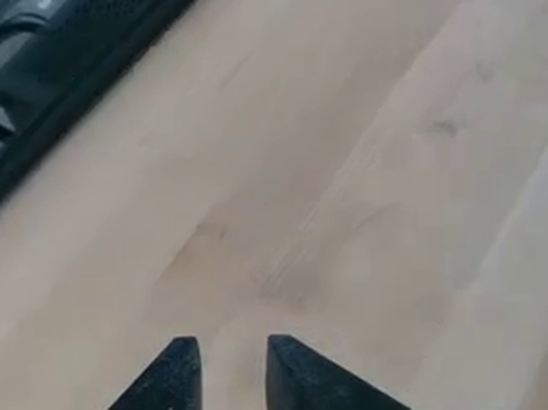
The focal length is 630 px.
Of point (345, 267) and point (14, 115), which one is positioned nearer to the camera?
point (345, 267)

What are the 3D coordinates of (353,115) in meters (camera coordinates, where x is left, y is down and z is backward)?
(-0.048, -0.056, -0.414)

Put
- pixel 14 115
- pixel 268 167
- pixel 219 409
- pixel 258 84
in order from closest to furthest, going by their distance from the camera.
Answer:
pixel 219 409 < pixel 268 167 < pixel 258 84 < pixel 14 115

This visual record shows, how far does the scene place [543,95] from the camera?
1.400 ft

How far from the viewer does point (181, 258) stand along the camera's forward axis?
0.356 m

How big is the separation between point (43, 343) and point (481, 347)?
0.228 metres

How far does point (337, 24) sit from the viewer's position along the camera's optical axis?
0.461 metres

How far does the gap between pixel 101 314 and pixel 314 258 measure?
0.123 metres

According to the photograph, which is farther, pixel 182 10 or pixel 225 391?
pixel 182 10

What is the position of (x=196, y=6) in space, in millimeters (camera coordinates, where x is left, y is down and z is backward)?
(59, -146, -470)

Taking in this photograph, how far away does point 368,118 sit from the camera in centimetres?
41.2

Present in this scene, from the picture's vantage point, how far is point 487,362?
0.324m

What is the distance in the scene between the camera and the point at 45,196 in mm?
381

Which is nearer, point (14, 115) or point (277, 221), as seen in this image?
point (277, 221)

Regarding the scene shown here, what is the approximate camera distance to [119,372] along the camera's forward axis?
0.320 metres

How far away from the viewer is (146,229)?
1.204 feet

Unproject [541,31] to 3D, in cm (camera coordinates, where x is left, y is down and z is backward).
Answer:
(-17.4, -11.4, -45.9)

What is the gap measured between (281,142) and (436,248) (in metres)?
0.112

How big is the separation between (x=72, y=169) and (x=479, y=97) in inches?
10.30

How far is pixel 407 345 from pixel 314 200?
0.099 metres

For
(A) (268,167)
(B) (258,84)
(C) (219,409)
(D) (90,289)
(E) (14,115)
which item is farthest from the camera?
(E) (14,115)

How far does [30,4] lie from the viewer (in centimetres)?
180.3

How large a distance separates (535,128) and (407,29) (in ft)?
0.360
